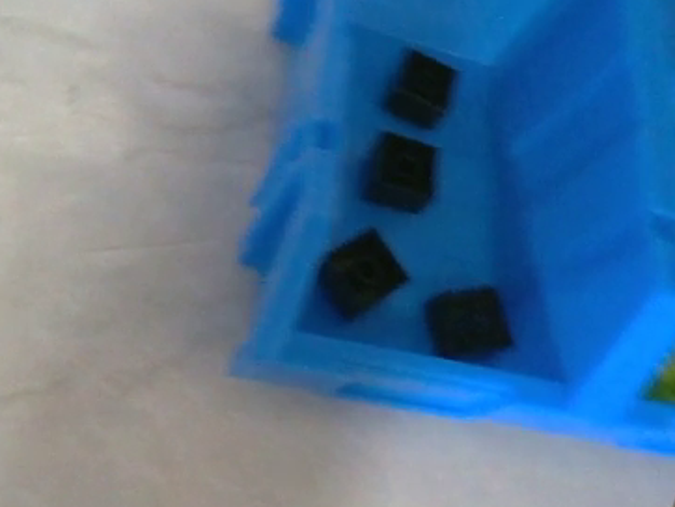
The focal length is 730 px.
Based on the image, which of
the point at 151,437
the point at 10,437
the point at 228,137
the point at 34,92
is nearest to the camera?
the point at 10,437

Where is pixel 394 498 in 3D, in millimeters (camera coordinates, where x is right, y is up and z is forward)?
(25, -111, 332)

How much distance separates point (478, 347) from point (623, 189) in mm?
96

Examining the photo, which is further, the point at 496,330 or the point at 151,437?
the point at 496,330

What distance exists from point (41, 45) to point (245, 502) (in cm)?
23.6

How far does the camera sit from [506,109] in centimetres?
41.8

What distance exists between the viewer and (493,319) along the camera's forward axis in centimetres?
35.6

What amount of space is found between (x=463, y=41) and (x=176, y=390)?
25.7 cm

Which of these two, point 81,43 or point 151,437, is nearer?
point 151,437

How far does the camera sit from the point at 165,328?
1.051 ft

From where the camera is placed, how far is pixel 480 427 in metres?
0.361

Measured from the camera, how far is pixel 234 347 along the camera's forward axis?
329mm

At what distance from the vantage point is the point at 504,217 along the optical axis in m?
0.394

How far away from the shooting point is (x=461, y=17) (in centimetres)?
41.0

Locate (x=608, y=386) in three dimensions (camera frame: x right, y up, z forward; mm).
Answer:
(111, -55, 306)

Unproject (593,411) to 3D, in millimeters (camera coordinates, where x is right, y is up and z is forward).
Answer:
(107, -66, 314)

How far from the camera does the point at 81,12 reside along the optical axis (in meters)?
0.364

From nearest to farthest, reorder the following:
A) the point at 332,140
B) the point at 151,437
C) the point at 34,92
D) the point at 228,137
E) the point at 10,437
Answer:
the point at 332,140, the point at 10,437, the point at 151,437, the point at 34,92, the point at 228,137

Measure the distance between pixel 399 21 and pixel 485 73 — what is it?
0.065m

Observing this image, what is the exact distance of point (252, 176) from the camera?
366 mm

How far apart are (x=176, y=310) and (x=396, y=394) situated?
104mm

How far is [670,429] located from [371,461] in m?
0.133

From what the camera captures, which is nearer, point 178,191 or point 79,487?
point 79,487
